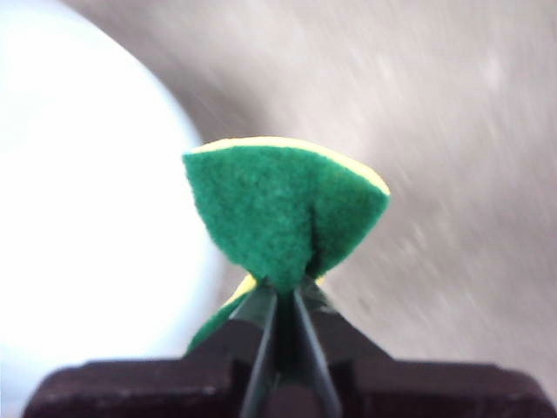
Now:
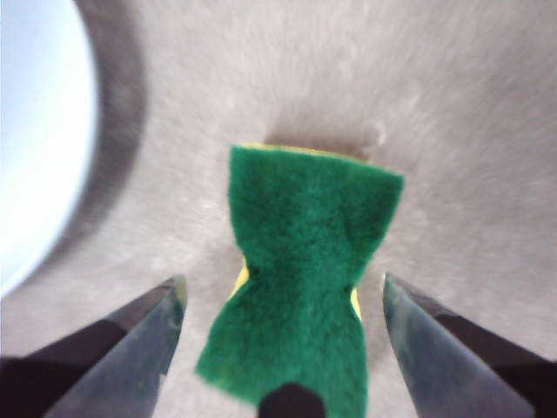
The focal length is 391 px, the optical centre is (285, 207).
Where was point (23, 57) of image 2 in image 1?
[185, 128]
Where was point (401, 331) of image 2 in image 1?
on the gripper
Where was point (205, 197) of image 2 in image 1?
hidden
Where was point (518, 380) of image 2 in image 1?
on the gripper
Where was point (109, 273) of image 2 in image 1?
[209, 289]
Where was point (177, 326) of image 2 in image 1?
on the gripper
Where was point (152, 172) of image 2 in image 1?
hidden
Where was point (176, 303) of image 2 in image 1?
on the gripper
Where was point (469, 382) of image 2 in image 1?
on the gripper
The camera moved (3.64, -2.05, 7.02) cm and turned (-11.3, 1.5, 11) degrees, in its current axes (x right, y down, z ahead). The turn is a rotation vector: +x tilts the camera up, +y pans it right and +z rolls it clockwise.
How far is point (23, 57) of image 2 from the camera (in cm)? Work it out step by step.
Same point in image 1: (185, 128)
Lens distortion: small
Without the rotation = (185, 128) rotated by (11.3, -1.5, -11) degrees = (146, 66)
Disparity in x = 146 - 23 = 123 px
Pixels from centre = 146 - 285 = -139 px
Depth = (focal length * move right - pixels from centre * move ahead) / disparity = (391 * 3.64 - (-139) * 7.02) / 123 = (1423.24 - (-975.78)) / 123 = 2399.02 / 123 = 19.5 cm
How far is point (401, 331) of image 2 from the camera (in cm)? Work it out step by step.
Same point in image 1: it moves with the camera, so can't triangulate
Depth ~ 11.6 cm
